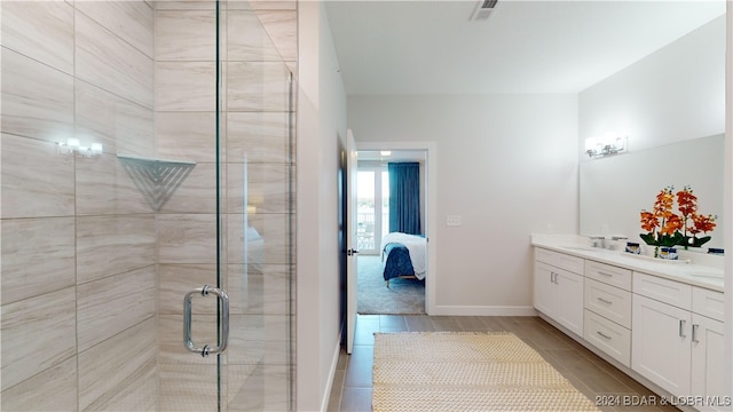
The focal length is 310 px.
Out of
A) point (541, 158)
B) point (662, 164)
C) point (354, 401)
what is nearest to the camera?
point (354, 401)

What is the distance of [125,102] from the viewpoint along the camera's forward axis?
153cm

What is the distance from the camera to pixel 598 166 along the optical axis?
3.40 m

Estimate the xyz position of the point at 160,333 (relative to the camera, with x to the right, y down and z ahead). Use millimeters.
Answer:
(-1100, 683, 1673)

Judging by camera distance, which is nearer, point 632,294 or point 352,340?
point 632,294

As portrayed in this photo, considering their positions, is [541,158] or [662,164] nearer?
[662,164]

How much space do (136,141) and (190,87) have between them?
38 centimetres

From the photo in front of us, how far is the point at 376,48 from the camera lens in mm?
2666

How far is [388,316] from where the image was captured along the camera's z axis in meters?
3.66

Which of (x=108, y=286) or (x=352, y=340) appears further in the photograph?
(x=352, y=340)

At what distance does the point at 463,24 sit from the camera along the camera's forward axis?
2.33 m

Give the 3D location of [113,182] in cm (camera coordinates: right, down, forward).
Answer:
(-118, -11, 147)

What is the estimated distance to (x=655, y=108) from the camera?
2.76 m

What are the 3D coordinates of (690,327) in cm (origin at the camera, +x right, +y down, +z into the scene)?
(192, 72, 186)

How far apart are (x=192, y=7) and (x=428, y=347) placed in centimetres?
299

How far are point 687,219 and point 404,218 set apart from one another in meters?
5.52

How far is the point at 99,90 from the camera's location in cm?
139

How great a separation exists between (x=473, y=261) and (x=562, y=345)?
3.84 ft

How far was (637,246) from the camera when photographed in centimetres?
280

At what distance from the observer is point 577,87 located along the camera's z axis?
3545 mm

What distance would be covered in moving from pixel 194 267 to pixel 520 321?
11.2ft

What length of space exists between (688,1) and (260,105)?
2844 mm

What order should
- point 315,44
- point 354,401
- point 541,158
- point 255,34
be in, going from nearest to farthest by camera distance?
point 255,34 < point 315,44 < point 354,401 < point 541,158
